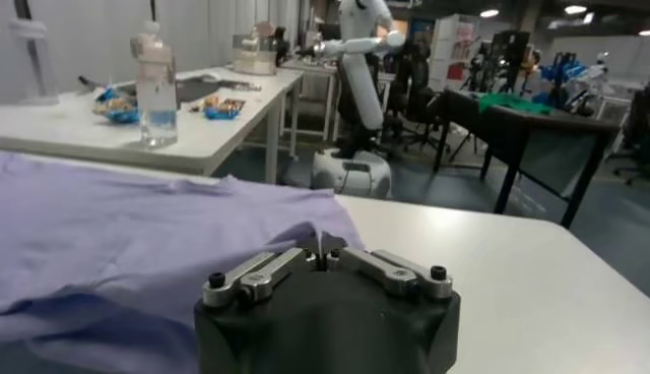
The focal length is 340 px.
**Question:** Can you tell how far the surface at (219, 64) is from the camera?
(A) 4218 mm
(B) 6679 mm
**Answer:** A

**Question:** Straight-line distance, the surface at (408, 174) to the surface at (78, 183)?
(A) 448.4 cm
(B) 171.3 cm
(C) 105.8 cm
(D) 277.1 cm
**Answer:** D

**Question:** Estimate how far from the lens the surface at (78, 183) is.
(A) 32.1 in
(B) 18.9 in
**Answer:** B

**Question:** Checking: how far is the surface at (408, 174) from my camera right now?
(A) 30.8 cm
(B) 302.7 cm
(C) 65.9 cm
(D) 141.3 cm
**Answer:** B

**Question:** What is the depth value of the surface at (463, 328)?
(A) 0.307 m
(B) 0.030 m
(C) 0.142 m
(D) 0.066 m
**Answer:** A

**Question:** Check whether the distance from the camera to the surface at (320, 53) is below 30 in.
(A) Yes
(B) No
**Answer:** B

